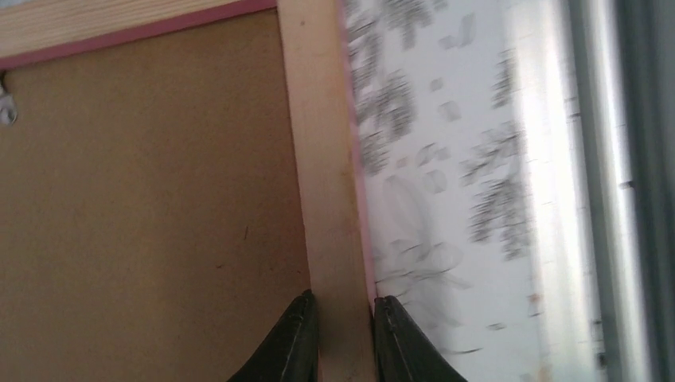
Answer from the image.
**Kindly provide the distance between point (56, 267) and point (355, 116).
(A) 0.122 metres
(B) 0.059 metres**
A

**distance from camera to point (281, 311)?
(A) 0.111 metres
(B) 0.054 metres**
A

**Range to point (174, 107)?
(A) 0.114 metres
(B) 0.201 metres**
A

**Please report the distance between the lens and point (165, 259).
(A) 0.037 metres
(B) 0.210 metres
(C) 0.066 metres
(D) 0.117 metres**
D

